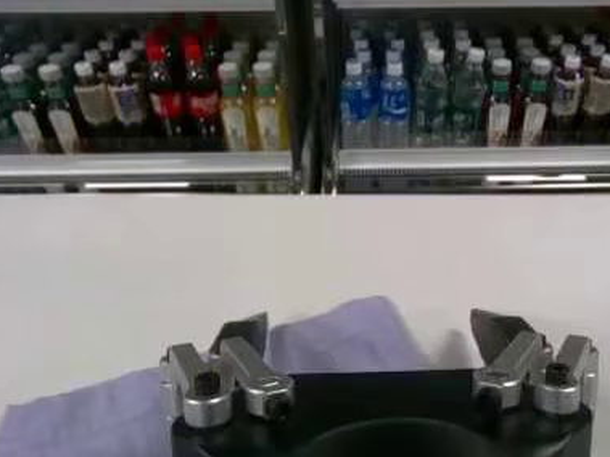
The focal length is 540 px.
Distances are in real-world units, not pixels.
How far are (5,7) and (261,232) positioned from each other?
3.297 feet

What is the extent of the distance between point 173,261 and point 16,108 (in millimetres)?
1094

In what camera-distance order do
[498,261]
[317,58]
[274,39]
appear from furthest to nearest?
[274,39] → [317,58] → [498,261]

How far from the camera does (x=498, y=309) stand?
0.230 meters

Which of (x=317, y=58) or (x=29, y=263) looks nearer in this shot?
(x=29, y=263)

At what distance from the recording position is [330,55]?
41.53 inches

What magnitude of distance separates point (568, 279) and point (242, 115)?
3.197ft

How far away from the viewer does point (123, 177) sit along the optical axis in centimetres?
117.7

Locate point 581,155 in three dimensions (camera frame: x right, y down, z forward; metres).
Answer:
(0.586, -0.156, 1.061)

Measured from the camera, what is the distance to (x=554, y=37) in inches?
43.56

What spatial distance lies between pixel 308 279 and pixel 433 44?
95.7 centimetres

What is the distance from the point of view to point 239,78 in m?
1.115

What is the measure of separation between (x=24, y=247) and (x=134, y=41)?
1057 mm

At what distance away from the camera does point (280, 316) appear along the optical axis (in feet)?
0.790

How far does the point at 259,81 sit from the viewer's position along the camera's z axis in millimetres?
1102

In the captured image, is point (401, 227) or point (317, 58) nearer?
point (401, 227)

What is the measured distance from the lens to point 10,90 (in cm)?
117.5

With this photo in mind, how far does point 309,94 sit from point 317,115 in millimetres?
56

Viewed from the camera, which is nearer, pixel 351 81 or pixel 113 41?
pixel 351 81

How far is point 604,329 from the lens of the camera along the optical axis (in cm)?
21.4

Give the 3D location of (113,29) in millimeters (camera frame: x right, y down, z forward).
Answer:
(-430, -454, 1308)

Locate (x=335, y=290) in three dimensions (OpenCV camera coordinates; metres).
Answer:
(0.015, 0.029, 0.250)

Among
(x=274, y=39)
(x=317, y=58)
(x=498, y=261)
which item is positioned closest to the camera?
(x=498, y=261)
